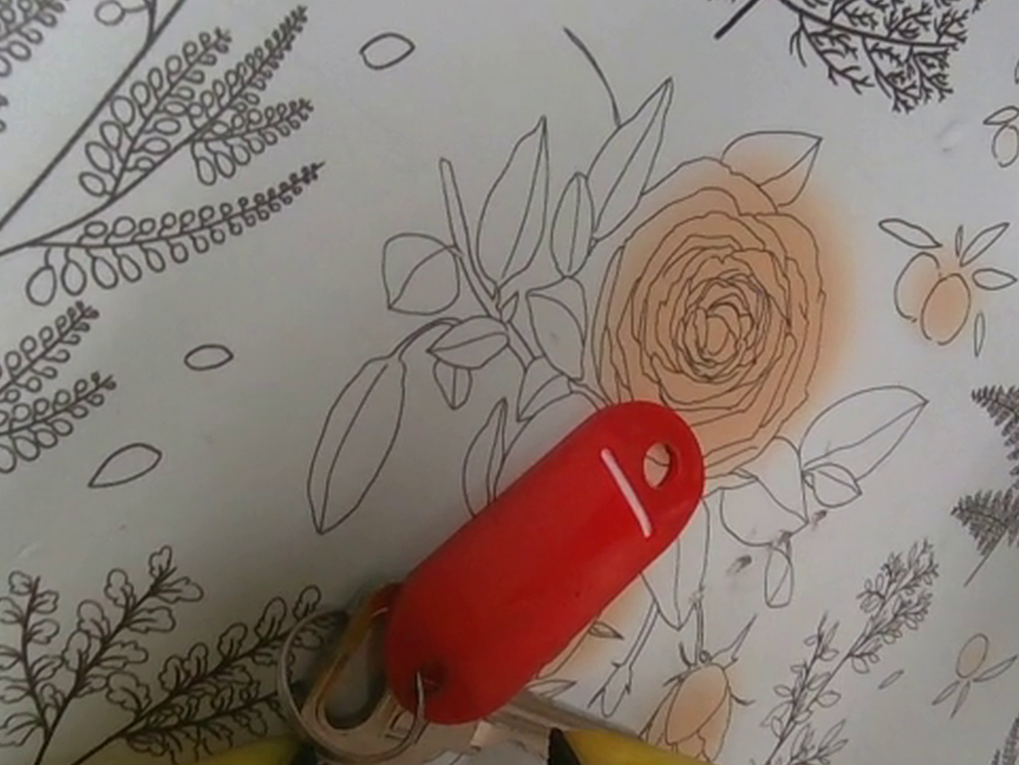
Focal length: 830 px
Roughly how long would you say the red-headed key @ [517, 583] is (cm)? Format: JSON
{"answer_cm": 4.9}
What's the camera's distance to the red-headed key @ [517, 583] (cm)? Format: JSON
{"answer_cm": 9.4}
